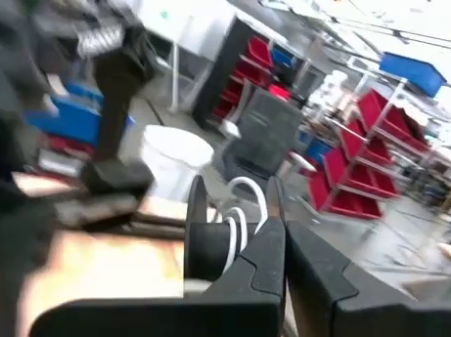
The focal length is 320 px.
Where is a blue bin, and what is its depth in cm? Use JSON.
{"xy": [406, 67], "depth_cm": 287.9}
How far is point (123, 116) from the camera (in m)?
0.519
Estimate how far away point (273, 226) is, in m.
0.097
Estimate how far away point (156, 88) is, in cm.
514.2
